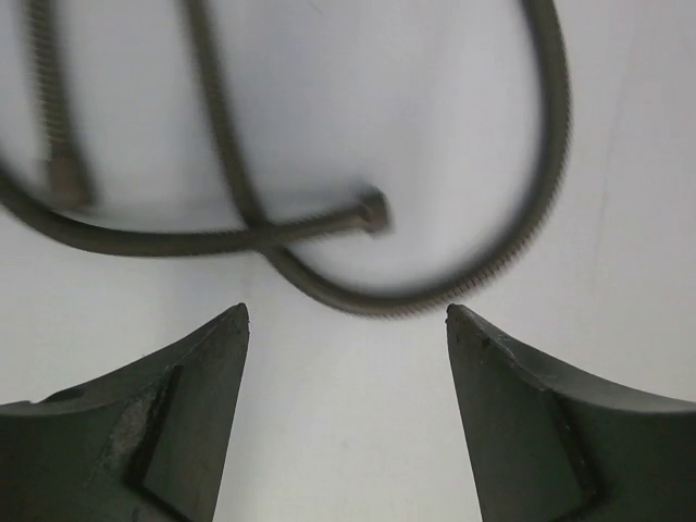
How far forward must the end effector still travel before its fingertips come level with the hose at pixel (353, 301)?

2.2 inches

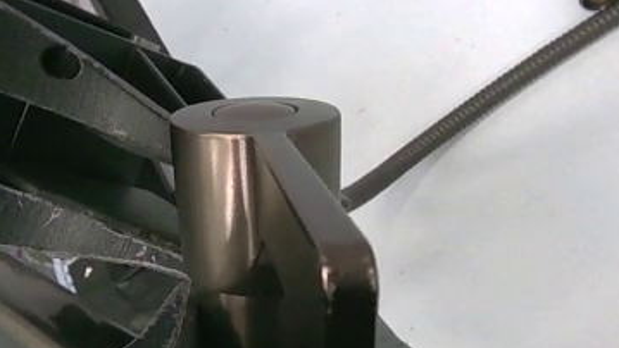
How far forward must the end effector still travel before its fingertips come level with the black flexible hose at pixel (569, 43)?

10.0 inches

